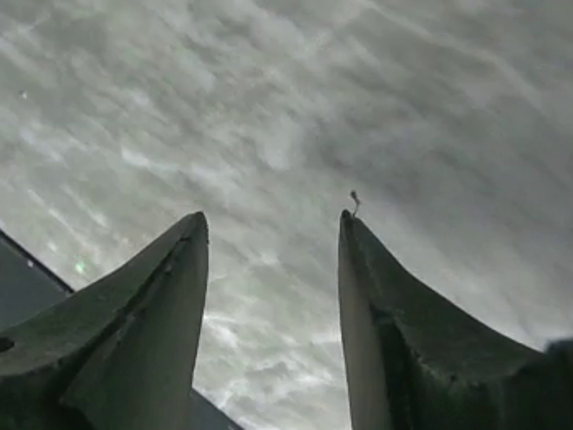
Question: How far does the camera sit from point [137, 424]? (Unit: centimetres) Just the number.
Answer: 9.0

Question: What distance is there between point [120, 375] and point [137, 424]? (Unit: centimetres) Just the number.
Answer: 1.2

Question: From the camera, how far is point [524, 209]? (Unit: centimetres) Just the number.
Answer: 15.6

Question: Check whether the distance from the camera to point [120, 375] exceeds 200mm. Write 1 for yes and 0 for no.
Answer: 0

